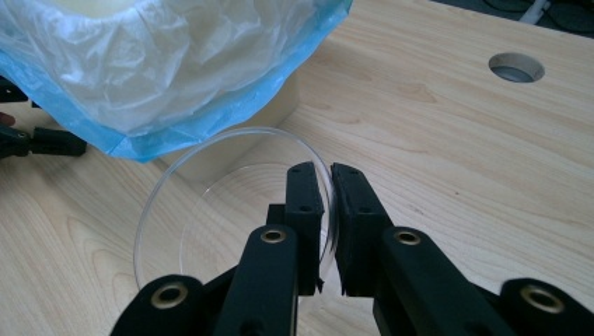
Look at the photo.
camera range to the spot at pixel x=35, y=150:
262 mm
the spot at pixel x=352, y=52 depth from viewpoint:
346 mm
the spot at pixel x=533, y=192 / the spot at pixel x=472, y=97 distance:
107 mm
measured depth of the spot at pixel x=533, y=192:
225 mm
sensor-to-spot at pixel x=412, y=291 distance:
56 mm
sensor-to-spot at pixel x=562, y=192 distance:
223 mm
